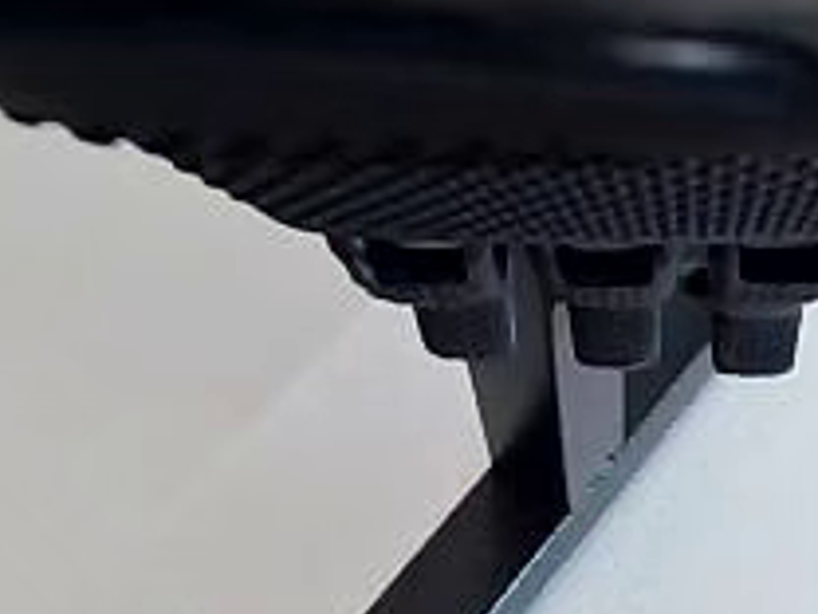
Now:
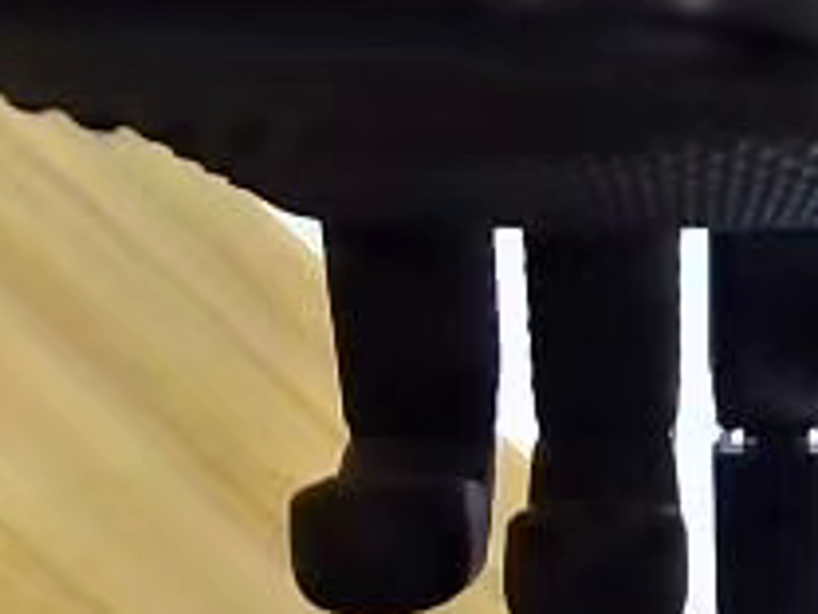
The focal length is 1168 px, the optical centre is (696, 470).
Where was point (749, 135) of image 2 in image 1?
on the gripper
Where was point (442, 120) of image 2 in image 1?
on the gripper
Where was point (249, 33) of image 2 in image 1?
on the gripper
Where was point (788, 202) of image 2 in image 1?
on the gripper
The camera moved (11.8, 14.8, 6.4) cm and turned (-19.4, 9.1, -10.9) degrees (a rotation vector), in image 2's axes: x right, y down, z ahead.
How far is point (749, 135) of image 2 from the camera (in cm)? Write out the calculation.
Match in image 1: it moves with the camera, so can't triangulate
Estimated depth ≈ 6.1 cm
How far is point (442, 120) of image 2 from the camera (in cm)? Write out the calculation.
Match in image 1: it moves with the camera, so can't triangulate
Estimated depth ≈ 6.3 cm
